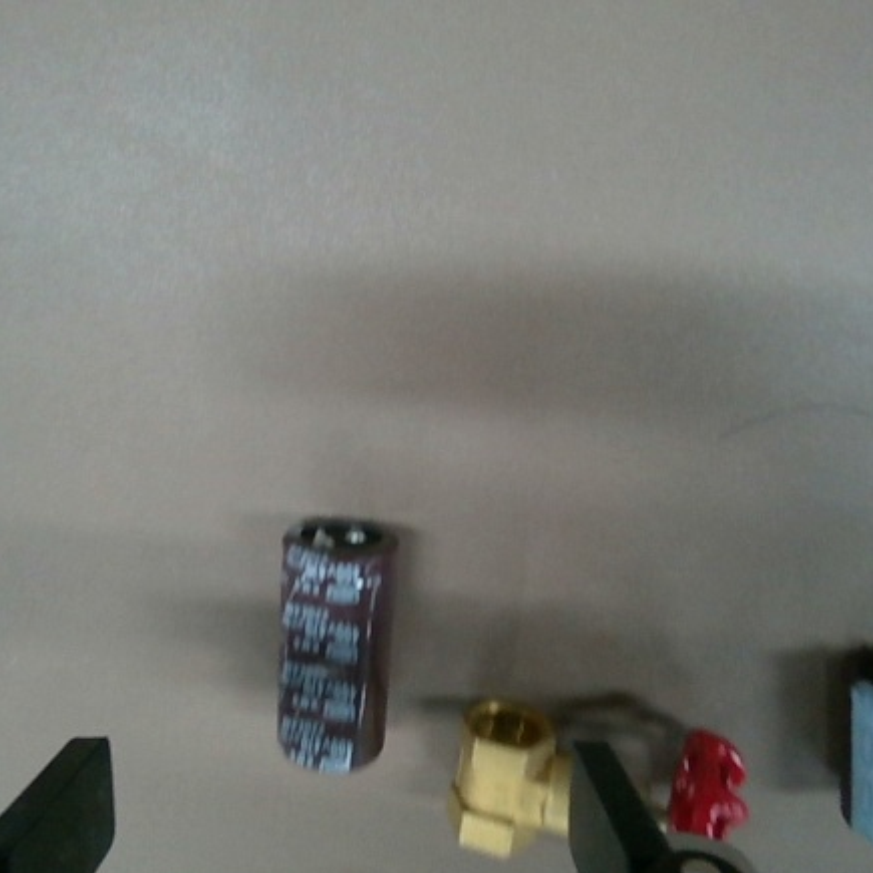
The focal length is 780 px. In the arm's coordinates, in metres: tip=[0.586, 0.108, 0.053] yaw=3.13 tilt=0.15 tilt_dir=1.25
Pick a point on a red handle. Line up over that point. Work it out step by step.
Red handle: at (707, 785)
Where the gripper would land: (355, 702)
Offset right in the picture ≈ 0.087 m
Offset up in the picture ≈ -0.017 m
Picture right, in the arm's axes = (cos(yaw), sin(yaw)) = (cos(3.13), sin(3.13)) = (-1.000, 0.012)
Picture up, in the arm's axes = (-sin(yaw), cos(yaw)) = (-0.012, -1.000)
Move = offset right × picture right + offset up × picture up = 0.087 × (-1.000, 0.012) + (-0.017) × (-0.012, -1.000) = (-0.087, 0.018) m
New position = tip + move = (0.586, 0.108) + (-0.087, 0.018) = (0.499, 0.126) m
Length of the move = √((-0.087)² + 0.018²) = 0.089 m
Lined up to begin with (within 0.02 m)? 0.089 ≥ 0.02, so no
